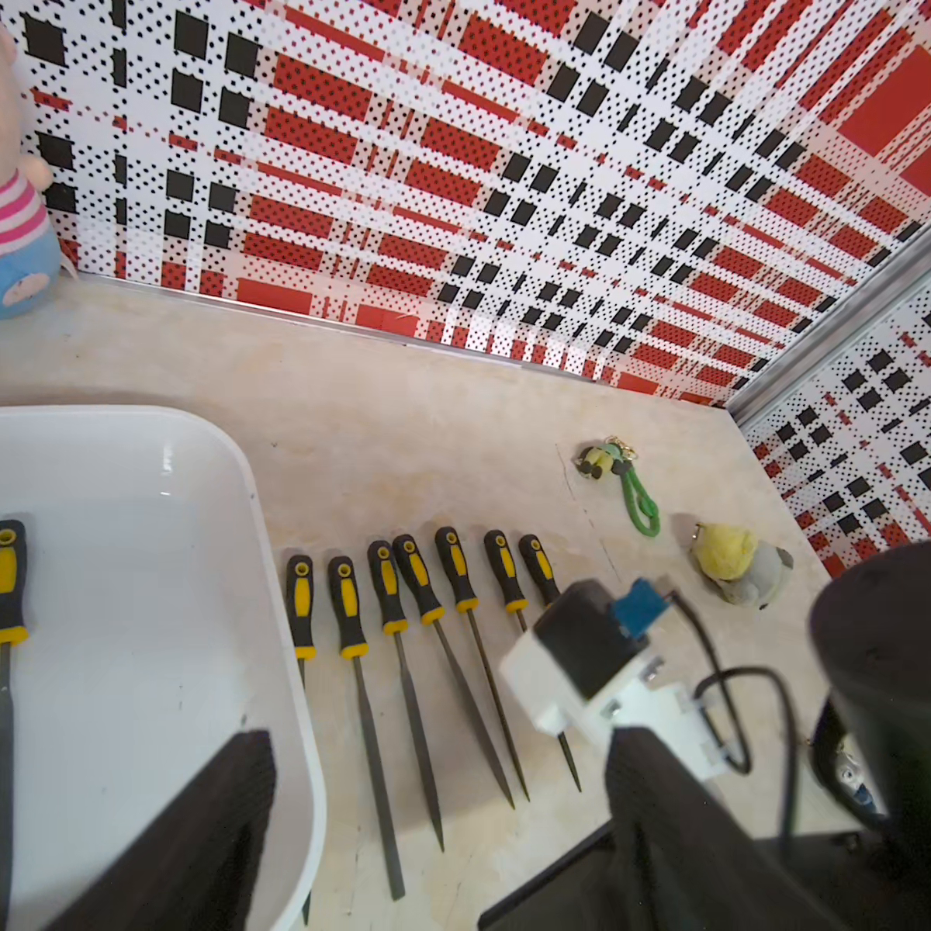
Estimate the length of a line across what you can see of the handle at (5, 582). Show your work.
Physical size ≈ 6.1 cm
Endpoints: (5, 520), (5, 644)
Size in pixels = 644 − 520 = 124 px
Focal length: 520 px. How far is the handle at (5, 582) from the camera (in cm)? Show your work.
Depth = focal length × physical size ÷ size in pixels = 520 × 6.1 ÷ 124 = 25.6 cm
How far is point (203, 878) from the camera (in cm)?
7.1
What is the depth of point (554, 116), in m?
0.432
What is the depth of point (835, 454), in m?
0.709
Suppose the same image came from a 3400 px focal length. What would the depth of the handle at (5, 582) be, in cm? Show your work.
Depth = focal length × physical size ÷ size in pixels = 3400 × 6.1 ÷ 124 = 167.3 cm
